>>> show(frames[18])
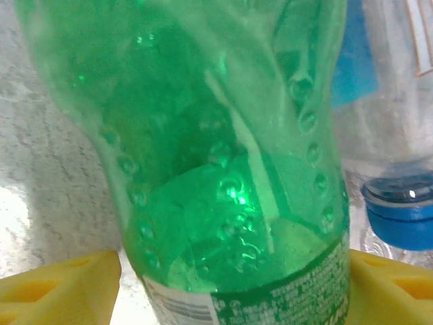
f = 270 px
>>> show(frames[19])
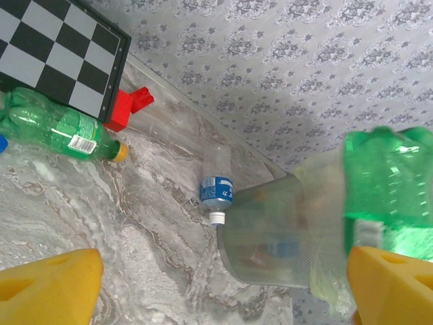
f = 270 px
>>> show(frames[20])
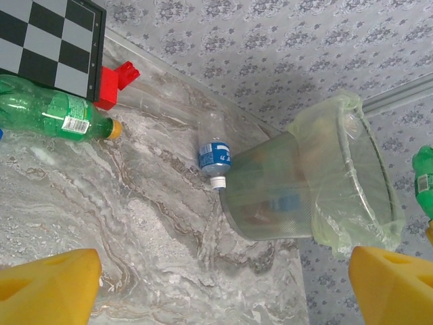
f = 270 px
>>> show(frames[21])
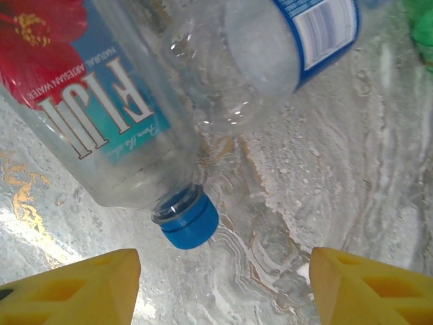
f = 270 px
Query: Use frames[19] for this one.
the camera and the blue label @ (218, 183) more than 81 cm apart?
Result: No
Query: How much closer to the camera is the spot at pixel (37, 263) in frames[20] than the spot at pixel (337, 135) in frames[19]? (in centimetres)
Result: 65.2 cm
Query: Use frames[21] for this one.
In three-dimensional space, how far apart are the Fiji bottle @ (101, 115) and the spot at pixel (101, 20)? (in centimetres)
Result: Around 3.3 cm
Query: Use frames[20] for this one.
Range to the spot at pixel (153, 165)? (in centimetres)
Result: Around 47.8 cm
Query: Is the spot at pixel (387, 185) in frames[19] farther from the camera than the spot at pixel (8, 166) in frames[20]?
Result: No
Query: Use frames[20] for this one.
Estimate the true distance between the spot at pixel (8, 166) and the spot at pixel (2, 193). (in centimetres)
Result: Around 3.4 cm
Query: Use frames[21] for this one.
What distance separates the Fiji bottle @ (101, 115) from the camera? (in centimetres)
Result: Around 9.7 cm
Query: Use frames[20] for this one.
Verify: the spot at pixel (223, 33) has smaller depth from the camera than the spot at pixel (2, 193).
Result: No
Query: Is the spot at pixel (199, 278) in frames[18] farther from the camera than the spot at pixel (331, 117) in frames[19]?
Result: No
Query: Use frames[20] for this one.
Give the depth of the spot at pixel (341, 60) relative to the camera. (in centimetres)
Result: Around 63.2 cm
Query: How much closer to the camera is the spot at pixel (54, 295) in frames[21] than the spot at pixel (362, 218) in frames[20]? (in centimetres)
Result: 32.3 cm
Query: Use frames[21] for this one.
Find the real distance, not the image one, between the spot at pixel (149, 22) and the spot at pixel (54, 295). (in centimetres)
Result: Around 13.5 cm
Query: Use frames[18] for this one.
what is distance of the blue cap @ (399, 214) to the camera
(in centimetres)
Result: Around 9.2 cm
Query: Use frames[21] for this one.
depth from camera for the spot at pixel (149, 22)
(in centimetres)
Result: Around 14.5 cm
